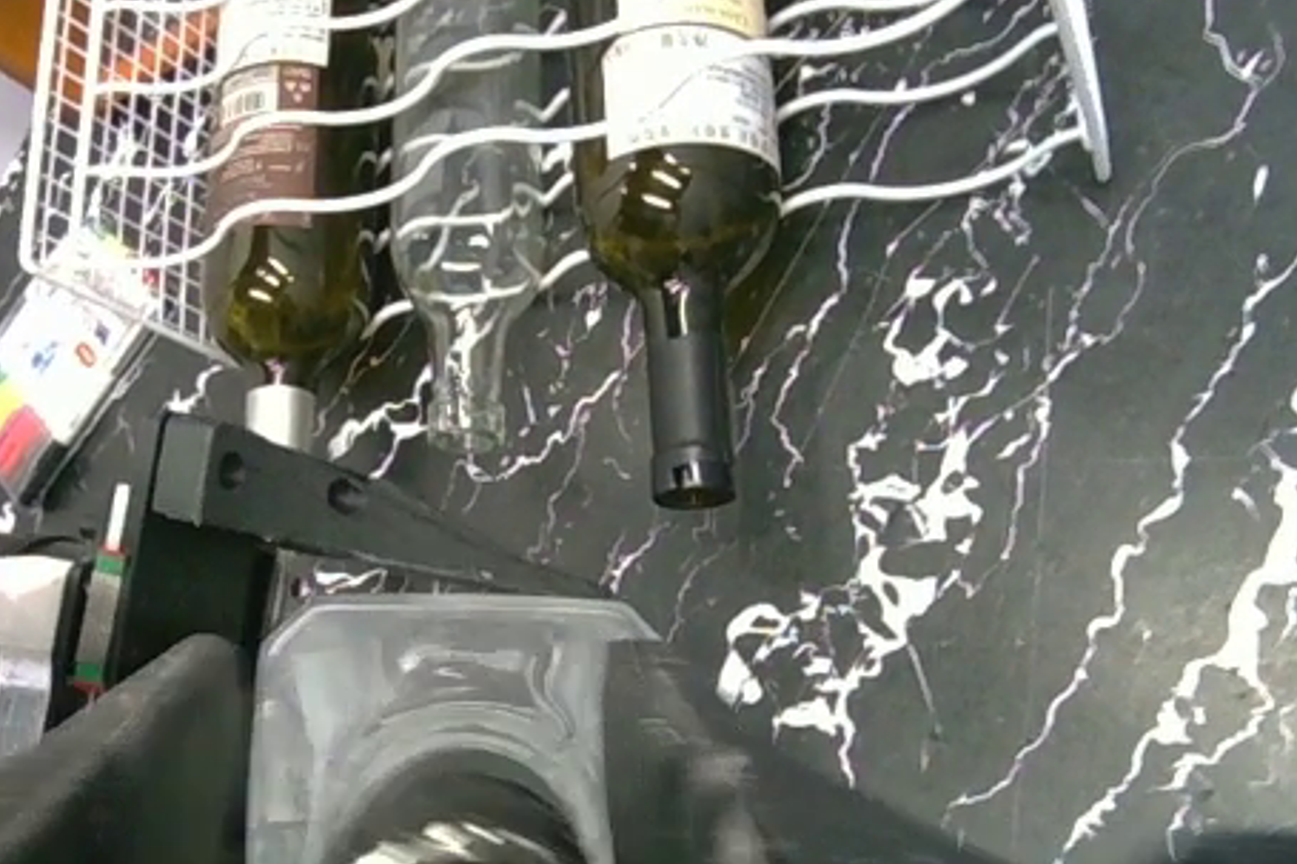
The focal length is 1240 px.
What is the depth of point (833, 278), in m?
0.461
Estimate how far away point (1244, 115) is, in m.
0.399
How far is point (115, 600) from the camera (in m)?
0.258
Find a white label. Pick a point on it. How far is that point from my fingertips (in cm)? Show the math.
Where the fingertips would meet: pixel (421, 664), depth: about 14.9 cm
White label: pixel (682, 98), depth: about 42.1 cm
Forward = object depth - fingertip depth = 42.1 - 14.9 = 27.2 cm
Right of the fingertips: about 7.5 cm
Down from the fingertips: about -16.0 cm
Distance = sqrt(forward^2 + right^2 + down^2) = sqrt(27.2^2 + 7.5^2 + (-16.0)^2) = 32.4 cm
